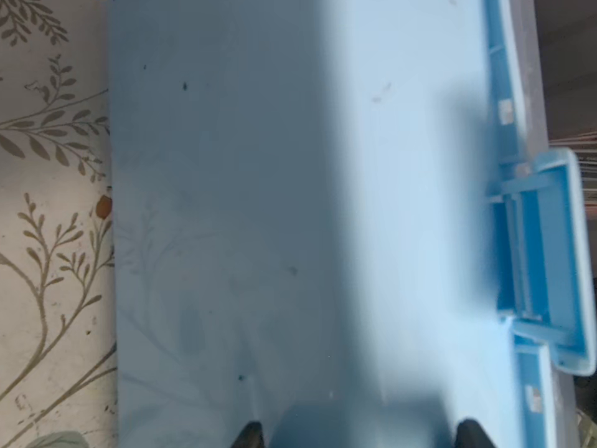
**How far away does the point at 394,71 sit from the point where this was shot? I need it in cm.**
8.9 centimeters

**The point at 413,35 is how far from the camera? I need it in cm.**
9.4 centimeters

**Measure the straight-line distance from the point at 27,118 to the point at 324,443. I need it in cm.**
17.7 centimeters

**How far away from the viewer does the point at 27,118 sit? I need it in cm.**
19.2 centimeters

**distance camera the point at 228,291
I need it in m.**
0.120 meters

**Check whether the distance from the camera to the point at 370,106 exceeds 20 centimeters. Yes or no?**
no

